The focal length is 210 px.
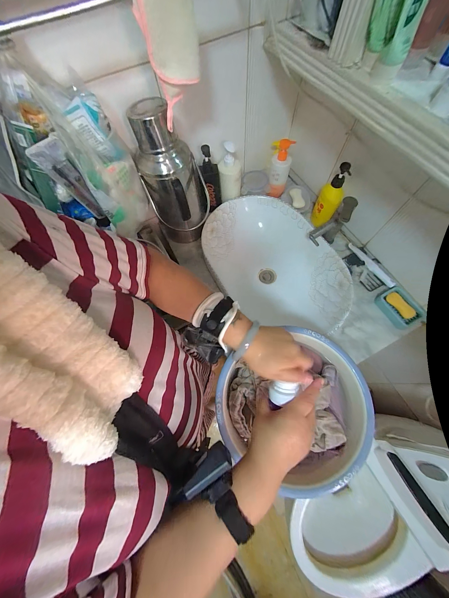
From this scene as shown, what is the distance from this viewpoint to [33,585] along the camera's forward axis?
0.501 feet

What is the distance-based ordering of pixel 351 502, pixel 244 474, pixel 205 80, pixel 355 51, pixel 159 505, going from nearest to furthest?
pixel 159 505 < pixel 244 474 < pixel 355 51 < pixel 205 80 < pixel 351 502

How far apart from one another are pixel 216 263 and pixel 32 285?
2.095ft

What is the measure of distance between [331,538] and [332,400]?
27.75 inches

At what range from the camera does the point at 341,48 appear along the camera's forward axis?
1.330ft

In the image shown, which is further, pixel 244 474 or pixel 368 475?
pixel 368 475

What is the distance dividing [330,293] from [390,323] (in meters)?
0.198

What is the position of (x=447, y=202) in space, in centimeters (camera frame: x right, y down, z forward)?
(52.0, -22.7, 49.1)

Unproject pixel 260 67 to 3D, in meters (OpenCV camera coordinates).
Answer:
(0.101, -0.661, 0.599)

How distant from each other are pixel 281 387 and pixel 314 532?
0.897 metres

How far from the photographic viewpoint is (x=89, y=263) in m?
0.241

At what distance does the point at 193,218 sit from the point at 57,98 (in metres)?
0.383

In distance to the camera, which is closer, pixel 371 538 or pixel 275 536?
pixel 371 538

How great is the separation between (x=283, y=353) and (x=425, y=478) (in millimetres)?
741

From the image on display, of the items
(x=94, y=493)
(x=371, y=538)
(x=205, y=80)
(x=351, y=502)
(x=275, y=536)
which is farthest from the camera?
(x=275, y=536)

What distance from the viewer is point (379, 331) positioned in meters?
0.661

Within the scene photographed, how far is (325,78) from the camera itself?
1.443 feet

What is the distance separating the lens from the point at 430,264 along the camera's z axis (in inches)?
23.94

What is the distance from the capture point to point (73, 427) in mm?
168

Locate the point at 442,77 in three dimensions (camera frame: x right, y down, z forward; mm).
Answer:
(370, -377, 358)

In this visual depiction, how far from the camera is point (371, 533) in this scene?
776 millimetres

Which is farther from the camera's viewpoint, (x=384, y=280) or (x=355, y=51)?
(x=384, y=280)

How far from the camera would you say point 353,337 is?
2.168 feet
